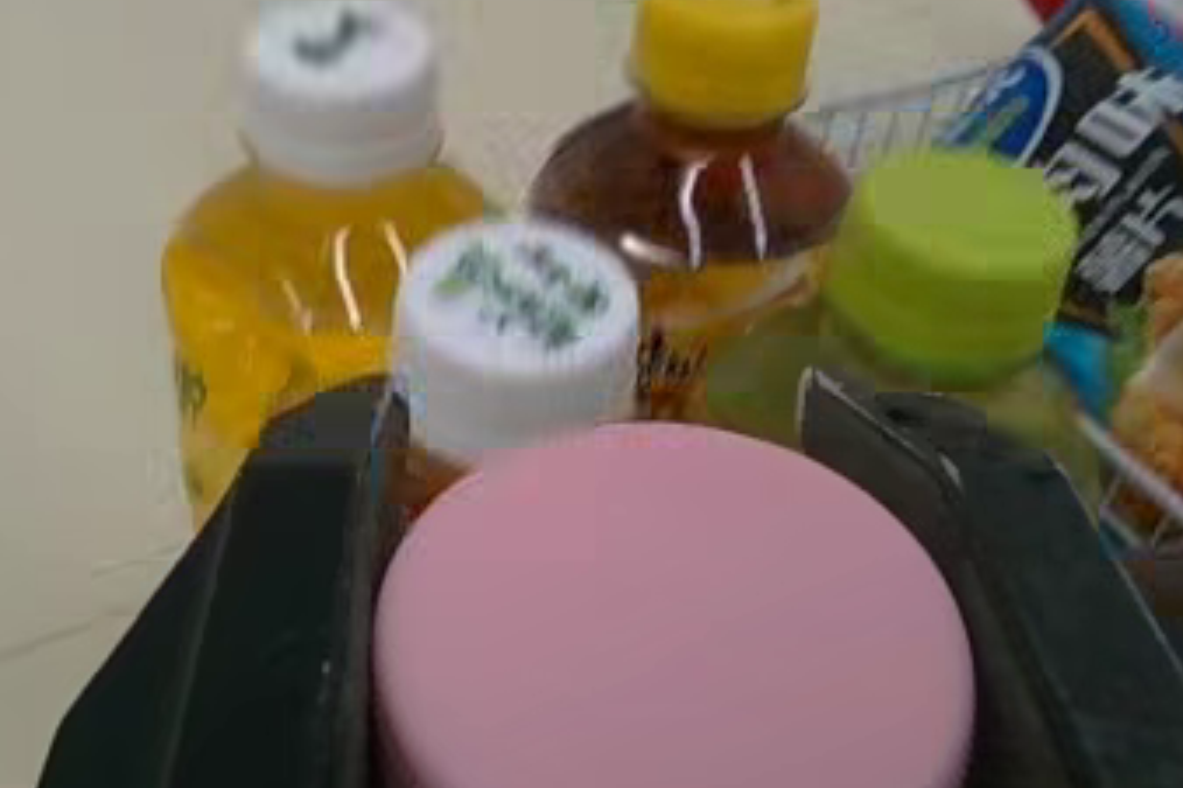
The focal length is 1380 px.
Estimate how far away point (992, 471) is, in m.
0.079
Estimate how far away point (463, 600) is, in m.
0.073
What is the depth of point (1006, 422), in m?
0.185
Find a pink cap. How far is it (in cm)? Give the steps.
Location: (673, 667)
Edges: (383, 756), (964, 756)
Span in pixels = 964 - 383 = 581 px
Actual span ≈ 2.8 cm
Distance from the camera = focal length · actual span / span in pixels = 1380 · 2.8 / 581 = 6.7 cm
